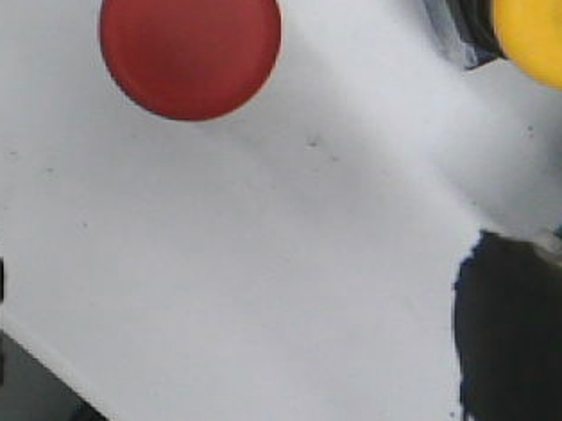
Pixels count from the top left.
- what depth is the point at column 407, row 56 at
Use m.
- About 0.261 metres.
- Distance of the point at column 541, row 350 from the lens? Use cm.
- 10.0 centimetres or so.
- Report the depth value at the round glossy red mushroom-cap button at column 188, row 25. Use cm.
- About 17.9 centimetres from the camera.
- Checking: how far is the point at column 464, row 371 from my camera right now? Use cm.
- It's about 12.3 centimetres away.
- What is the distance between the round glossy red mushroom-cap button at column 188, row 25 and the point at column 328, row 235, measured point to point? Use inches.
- Best guess: 4.4 inches.
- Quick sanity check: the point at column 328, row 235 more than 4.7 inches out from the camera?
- Yes.
